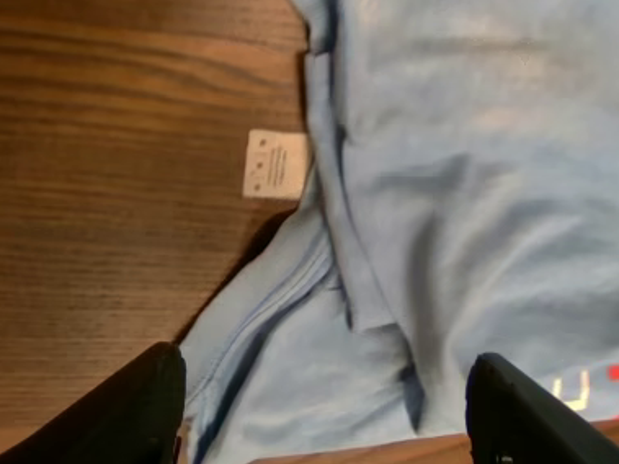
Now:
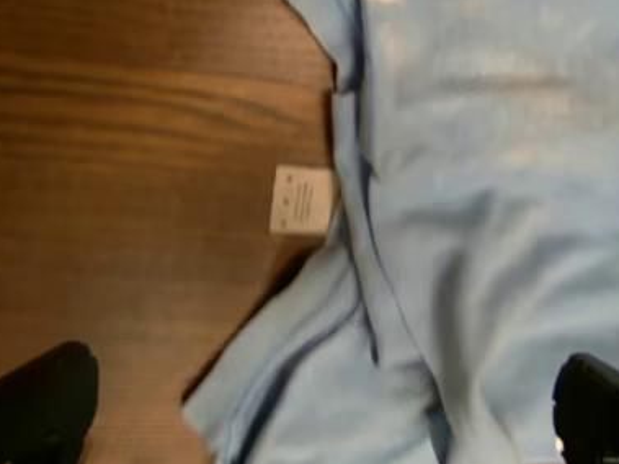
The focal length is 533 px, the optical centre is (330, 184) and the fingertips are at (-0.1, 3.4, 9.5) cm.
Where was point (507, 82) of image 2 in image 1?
[481, 45]
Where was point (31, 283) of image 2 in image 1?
out of view
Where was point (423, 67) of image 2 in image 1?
[397, 28]
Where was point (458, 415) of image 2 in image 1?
[430, 379]
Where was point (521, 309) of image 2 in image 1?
[494, 274]
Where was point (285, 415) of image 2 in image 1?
[259, 381]
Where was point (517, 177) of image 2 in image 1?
[491, 142]
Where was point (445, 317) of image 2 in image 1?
[418, 282]
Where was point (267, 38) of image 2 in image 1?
out of view
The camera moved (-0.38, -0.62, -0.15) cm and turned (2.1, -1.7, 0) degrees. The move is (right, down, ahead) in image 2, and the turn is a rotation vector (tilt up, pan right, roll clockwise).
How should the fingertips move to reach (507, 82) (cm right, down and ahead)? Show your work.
Match in image 1: (481, 45)
Lens distortion: small
Without the rotation = (481, 45) rotated by (-2.1, 1.7, 0) degrees = (497, 65)
Disparity in y = 65 - 82 = -17 px
Pixels from centre = 65 - 184 = -119 px
Depth = (focal length * move down - pixels from centre * move ahead) / disparity = (533 * (-0.62) - (-119) * (-0.15)) / (-17) = (-330.46 - 17.85) / (-17) = -348.31 / (-17) = 20.5 cm
Right of the camera = (x - centre x) * depth / focal length = (507 - 330) * 20.5 / 533 = 6.8 cm
Down from the camera = (y - centre y) * depth / focal length = (82 - 184) * 20.5 / 533 = -3.9 cm
From the fingertips = (right, down, depth) - fingertips = (6.8, -3.9, 20.5) - (-0.1, 3.4, 9.5) = (6.9, -7.3, 11.0) cm
Between the fingers? no
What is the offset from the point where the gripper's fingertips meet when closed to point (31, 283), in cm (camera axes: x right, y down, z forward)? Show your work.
Match in image 1: out of view, so can't triangulate
Depth by eye ~ 19.2 cm
Right of the camera = (x - centre x) * depth / focal length = (31 - 330) * 19.2 / 533 = -10.8 cm
Down from the camera = (y - centre y) * depth / focal length = (283 - 184) * 19.2 / 533 = 3.6 cm
From the fingertips = (right, down, depth) - fingertips = (-10.8, 3.6, 19.2) - (-0.1, 3.4, 9.5) = (-10.7, 0.2, 9.7) cm
Between the fingers? no
